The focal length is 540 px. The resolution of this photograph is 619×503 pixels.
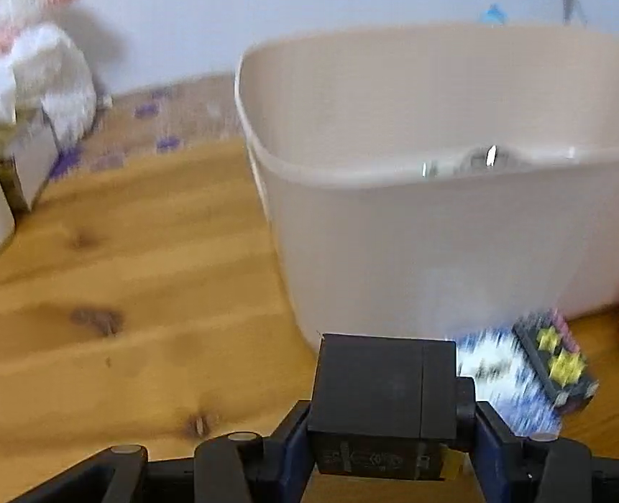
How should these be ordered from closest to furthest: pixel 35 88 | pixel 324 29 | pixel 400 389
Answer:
pixel 400 389 → pixel 35 88 → pixel 324 29

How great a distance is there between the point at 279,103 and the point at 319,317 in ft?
0.59

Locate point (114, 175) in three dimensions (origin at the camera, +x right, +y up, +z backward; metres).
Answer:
(-0.177, 0.069, -0.460)

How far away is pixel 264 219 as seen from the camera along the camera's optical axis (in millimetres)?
384

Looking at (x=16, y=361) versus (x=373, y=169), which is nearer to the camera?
(x=16, y=361)

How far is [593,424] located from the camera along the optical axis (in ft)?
0.74

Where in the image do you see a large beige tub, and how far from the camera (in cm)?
(466, 182), 19.4 cm

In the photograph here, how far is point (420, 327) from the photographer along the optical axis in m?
0.25

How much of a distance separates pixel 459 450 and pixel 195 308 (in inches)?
8.68

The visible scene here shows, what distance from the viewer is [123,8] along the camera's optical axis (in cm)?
56.8

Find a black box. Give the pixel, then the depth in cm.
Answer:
[387, 405], 13.1 cm

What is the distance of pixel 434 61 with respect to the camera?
14.77 inches

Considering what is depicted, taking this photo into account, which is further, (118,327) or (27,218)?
(27,218)

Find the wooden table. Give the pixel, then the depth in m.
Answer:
[57, 333], 0.310 m

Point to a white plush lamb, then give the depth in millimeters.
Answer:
(24, 46), 446 millimeters

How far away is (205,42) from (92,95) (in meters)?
0.16

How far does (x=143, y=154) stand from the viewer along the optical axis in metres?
0.49

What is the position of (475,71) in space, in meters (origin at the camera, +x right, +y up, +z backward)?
(0.124, 0.141, -0.383)

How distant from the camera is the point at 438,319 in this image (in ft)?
0.80

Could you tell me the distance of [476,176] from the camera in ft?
0.63

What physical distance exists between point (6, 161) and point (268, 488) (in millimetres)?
417
